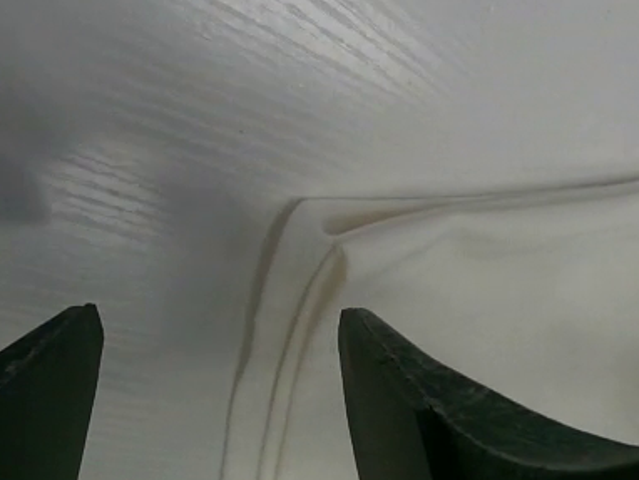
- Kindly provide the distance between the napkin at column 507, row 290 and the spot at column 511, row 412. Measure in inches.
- around 7.5 in
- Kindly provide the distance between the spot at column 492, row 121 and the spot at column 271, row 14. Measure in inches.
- around 3.6 in
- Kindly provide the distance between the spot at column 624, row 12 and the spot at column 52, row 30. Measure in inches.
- around 7.3 in
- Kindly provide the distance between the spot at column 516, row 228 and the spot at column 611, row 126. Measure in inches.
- around 2.0 in
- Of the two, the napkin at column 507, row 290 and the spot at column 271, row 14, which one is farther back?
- the napkin at column 507, row 290
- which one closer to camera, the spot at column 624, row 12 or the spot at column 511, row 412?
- the spot at column 511, row 412
